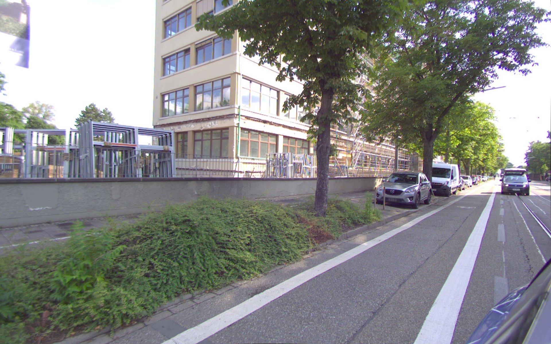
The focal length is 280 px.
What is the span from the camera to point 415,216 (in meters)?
10.7

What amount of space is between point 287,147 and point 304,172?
47.5 ft

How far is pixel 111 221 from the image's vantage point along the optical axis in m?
6.93

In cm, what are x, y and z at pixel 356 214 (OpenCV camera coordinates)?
(251, 129, 841)

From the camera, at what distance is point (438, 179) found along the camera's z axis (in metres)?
20.6

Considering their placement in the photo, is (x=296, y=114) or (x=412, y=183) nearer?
(x=412, y=183)

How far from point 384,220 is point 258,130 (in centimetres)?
1776

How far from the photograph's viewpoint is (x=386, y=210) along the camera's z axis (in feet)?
36.6

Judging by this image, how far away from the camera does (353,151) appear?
3514 centimetres

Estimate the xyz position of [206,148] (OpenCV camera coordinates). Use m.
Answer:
(-6.54, -1.99, 28.38)

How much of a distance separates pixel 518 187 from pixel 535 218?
54.5 feet

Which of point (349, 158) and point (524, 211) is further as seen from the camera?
point (349, 158)

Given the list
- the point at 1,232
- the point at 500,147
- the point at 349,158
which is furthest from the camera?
the point at 500,147

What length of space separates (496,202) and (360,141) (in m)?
27.4

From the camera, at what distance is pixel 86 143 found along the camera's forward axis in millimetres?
8028

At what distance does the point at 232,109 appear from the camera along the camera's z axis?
22873 millimetres

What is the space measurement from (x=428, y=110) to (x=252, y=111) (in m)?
13.9

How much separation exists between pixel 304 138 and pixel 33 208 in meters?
6.64

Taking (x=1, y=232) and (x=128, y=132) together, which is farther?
(x=128, y=132)

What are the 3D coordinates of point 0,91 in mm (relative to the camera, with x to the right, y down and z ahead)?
(-22797, -6235, 23956)

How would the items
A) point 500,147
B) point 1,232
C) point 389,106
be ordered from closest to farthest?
point 1,232 → point 389,106 → point 500,147

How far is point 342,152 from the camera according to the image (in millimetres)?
38726

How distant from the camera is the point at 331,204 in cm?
882
